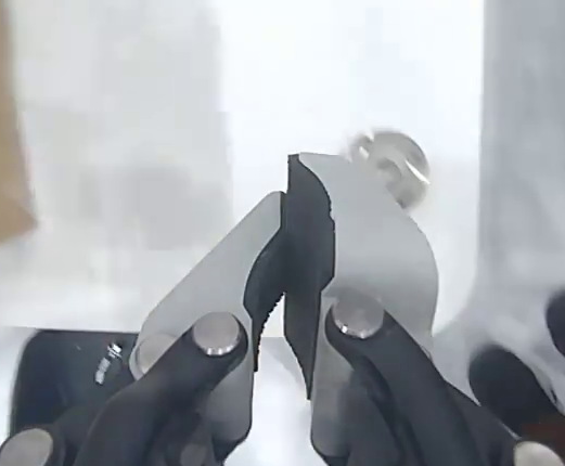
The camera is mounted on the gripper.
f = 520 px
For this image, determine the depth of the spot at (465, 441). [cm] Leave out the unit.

7.0

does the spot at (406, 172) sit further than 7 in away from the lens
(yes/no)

yes

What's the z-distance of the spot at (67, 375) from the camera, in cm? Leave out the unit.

81.2

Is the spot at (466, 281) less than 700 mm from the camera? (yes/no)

yes

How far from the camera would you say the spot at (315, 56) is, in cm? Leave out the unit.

32.4

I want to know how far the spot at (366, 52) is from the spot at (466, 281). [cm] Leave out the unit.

16.0

